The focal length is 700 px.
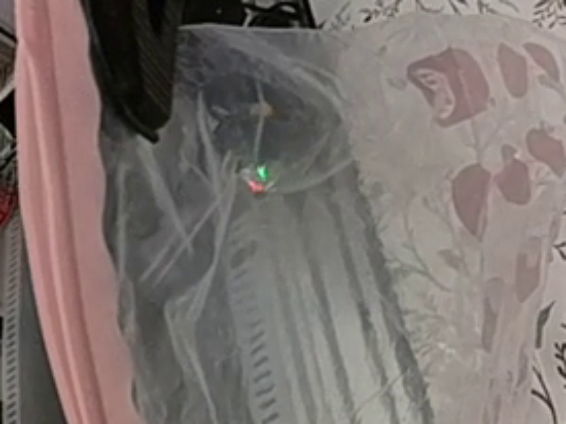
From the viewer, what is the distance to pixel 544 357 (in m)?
0.373

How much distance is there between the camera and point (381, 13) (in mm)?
568

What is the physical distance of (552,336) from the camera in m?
0.374

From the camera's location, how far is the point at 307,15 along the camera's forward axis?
0.635 m

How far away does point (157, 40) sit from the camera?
0.117 metres

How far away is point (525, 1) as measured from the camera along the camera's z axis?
471 mm

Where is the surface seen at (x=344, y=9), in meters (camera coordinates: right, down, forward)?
(0.052, -0.179, 0.601)

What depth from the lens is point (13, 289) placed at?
820mm

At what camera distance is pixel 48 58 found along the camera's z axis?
10.3 centimetres

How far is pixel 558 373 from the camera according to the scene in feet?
1.193
